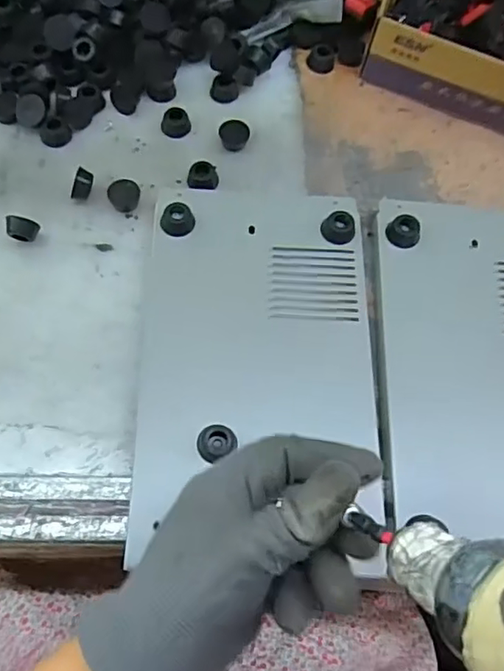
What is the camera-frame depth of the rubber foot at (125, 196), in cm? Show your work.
Opposite edges: (124, 178), (124, 213)
Physical size parallel to the image plane ≈ 2.7 cm
Apparent size = 213 - 178 = 35 px
Focal length ≈ 570 px
Depth = focal length × physical size / apparent size = 570 × 2.7 / 35 = 44.0 cm
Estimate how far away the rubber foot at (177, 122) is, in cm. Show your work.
Opposite edges: (176, 107), (176, 138)
Physical size parallel to the image plane ≈ 2.6 cm
Apparent size = 138 - 107 = 31 px
Depth = focal length × physical size / apparent size = 570 × 2.6 / 31 = 47.8 cm
